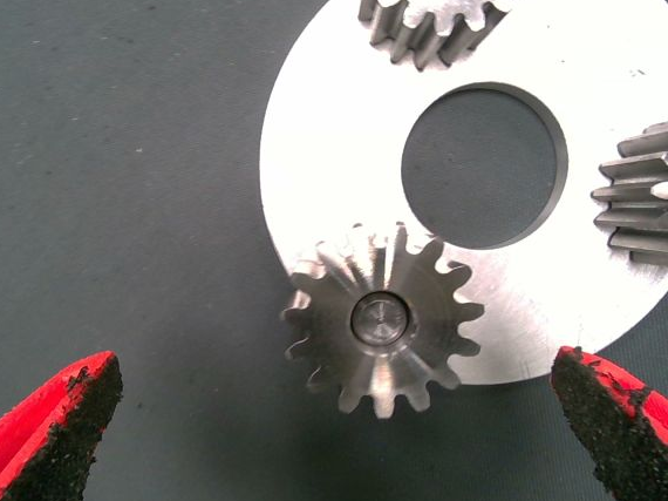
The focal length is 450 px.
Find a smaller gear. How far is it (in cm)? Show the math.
Location: (377, 316)
Endpoints: (291, 323), (476, 318)
Size in the image = sqrt((476 - 291)**2 + (323 - 318)**2) = 185 px
True size ~ 4.5 cm
Depth = focal length * true size / size in the image = 450 * 4.5 / 185 = 10.9 cm
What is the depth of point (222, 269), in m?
0.150
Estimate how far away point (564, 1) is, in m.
0.131
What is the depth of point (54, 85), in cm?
14.8
